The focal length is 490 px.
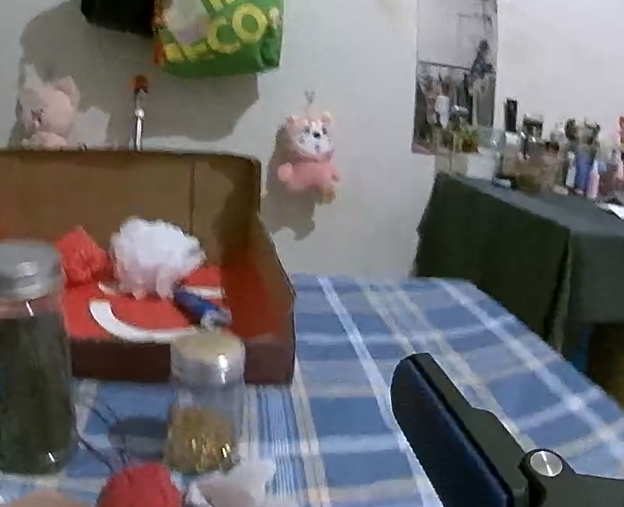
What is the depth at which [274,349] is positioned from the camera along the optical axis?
1.151ft

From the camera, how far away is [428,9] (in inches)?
54.46

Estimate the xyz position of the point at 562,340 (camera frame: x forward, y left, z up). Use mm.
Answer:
(922, -532, -183)

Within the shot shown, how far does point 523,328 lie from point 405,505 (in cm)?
27.9

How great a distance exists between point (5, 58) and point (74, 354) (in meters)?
1.32

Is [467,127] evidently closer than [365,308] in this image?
No

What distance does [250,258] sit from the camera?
1.847ft

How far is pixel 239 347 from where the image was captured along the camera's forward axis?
26.4 centimetres

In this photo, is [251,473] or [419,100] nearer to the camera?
[251,473]

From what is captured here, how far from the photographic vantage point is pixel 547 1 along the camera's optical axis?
1444 mm

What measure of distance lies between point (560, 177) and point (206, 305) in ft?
4.48

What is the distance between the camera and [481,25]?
142.9 cm

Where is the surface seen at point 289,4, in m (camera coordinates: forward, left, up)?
(1.306, 0.038, 0.718)

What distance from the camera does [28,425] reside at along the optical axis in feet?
0.72

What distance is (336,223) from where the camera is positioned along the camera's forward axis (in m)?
1.53

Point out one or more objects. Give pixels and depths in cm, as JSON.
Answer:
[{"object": "white scrap", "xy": [236, 502], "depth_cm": 22.9}, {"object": "dark-draped table", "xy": [595, 259], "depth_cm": 91.1}, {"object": "tall dark jar", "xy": [25, 354], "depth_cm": 21.0}, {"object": "blue plaid tablecloth", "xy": [396, 346], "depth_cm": 45.2}]

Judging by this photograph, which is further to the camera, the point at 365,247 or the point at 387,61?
the point at 365,247
